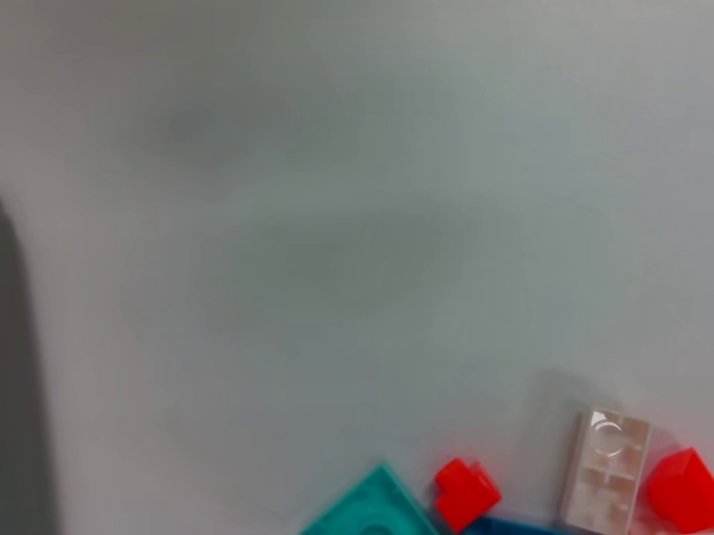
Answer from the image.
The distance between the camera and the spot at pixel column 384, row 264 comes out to 20.0 cm.
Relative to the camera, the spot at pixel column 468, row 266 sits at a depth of 19.7 cm.
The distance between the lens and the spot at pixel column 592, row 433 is 18.2 cm.
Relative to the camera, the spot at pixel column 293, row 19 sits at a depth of 20.8 cm.
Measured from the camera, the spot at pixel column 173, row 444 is 20.4 cm away.
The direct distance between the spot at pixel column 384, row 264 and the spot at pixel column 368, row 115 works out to 4.5 cm.
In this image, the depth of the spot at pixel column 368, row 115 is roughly 20.3 cm.
